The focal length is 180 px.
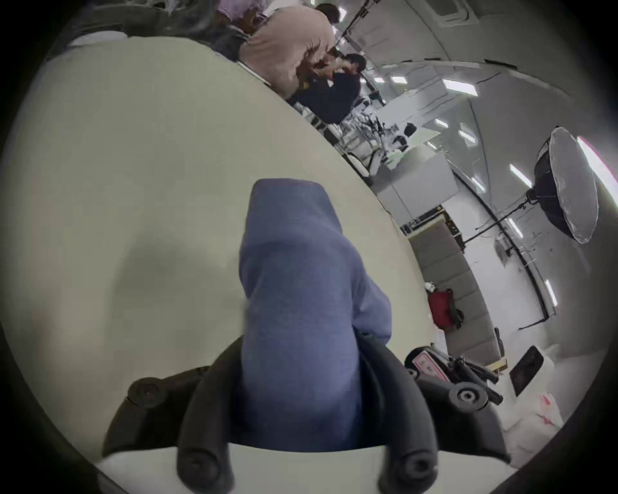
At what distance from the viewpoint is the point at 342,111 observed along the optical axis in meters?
1.45

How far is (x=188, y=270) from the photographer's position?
118mm

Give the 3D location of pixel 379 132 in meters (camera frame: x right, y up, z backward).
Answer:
(1.078, 1.771, -2.307)

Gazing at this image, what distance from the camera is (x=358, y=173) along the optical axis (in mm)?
2814

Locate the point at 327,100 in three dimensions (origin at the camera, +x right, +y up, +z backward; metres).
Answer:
(0.169, 1.397, -1.370)

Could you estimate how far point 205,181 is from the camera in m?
0.17

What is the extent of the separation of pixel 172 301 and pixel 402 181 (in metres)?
3.59

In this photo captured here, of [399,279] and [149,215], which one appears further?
[399,279]

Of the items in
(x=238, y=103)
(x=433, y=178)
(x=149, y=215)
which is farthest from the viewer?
(x=433, y=178)

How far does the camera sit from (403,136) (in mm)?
2329

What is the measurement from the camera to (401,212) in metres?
3.38

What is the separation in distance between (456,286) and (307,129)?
1.25 metres

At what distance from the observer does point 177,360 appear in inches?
3.14

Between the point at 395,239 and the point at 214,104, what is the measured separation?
962 millimetres

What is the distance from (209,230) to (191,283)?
5.5cm

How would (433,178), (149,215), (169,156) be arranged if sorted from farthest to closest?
1. (433,178)
2. (169,156)
3. (149,215)

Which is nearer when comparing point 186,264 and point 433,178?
point 186,264

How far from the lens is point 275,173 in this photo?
29.2 cm

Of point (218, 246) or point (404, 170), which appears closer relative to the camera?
point (218, 246)

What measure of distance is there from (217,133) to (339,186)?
0.41 metres

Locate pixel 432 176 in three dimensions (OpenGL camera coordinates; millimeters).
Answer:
(2281, 1332, -2736)

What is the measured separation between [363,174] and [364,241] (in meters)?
2.75

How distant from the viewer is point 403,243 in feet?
3.52
